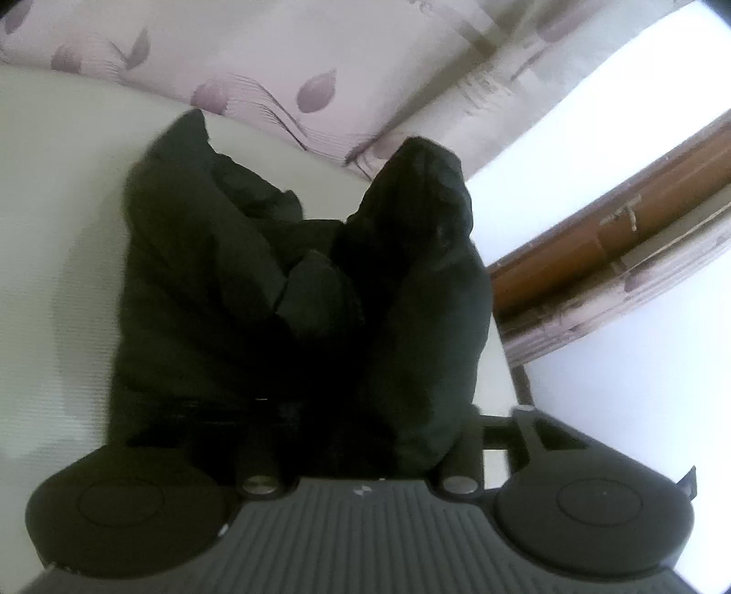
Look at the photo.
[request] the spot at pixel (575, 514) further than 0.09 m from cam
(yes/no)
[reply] no
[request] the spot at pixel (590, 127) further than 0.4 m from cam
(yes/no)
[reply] yes
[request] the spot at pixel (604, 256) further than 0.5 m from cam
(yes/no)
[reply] yes
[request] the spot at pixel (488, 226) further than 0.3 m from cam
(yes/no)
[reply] yes
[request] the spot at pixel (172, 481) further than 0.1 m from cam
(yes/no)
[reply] no
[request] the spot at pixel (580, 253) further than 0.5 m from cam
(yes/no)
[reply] yes
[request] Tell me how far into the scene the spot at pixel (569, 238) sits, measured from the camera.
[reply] 0.925 m
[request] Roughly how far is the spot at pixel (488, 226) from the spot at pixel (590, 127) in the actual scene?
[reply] 0.387 m
